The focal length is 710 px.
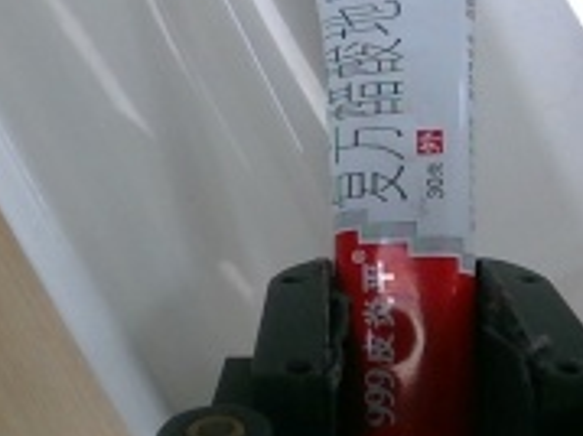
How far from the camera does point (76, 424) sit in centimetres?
25.0

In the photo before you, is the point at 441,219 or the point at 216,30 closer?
the point at 441,219

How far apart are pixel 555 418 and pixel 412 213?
3.2 centimetres

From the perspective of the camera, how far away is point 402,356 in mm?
92

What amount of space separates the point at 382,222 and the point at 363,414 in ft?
0.085

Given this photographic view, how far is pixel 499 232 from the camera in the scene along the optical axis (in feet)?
0.684

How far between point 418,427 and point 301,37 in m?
0.146

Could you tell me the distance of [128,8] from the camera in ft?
0.733

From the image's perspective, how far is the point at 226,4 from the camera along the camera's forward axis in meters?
0.217

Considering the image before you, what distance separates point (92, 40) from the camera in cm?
22.7

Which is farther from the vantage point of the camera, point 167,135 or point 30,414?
point 30,414

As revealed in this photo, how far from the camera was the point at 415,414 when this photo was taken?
0.301ft

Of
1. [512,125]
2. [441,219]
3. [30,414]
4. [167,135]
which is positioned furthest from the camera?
[30,414]

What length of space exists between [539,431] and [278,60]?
16.1cm

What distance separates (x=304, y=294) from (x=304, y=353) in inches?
0.60

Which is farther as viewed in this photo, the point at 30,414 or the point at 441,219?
the point at 30,414

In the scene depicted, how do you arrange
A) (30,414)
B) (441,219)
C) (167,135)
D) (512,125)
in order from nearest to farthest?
(441,219) → (512,125) → (167,135) → (30,414)

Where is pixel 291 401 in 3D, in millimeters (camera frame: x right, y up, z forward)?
(0, -20, 76)

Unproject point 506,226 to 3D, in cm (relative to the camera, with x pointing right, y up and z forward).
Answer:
(6.4, -0.2, 20.8)

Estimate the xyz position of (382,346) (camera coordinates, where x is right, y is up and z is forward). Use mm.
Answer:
(12, -17, 92)

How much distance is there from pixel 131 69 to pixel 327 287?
0.496ft

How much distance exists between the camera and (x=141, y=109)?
227mm

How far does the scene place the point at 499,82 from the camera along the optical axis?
0.666 feet
